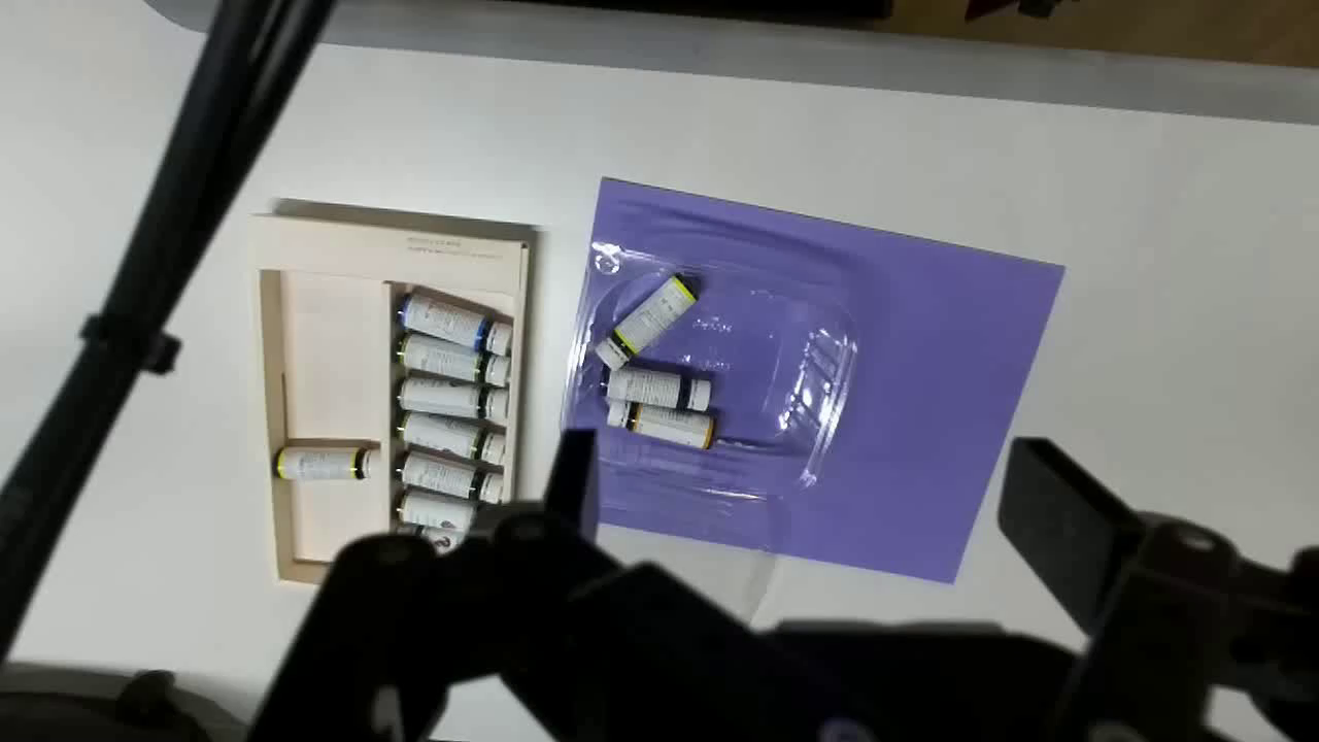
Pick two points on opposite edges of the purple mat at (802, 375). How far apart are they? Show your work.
True size ≈ 25.9 cm
Opposite edges: (769, 550), (832, 222)
Size in pixels = √((832 − 769)² + (550 − 222)²) = 334 px
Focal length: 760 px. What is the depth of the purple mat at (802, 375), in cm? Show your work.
Distance = focal length × true size ÷ size in pixels = 760 × 25.9 ÷ 334 = 58.9 cm
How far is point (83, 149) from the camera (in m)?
0.51
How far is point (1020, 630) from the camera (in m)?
0.63
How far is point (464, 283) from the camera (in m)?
0.51
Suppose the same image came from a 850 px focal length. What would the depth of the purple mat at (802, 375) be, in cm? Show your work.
Distance = focal length × true size ÷ size in pixels = 850 × 25.9 ÷ 334 = 65.9 cm
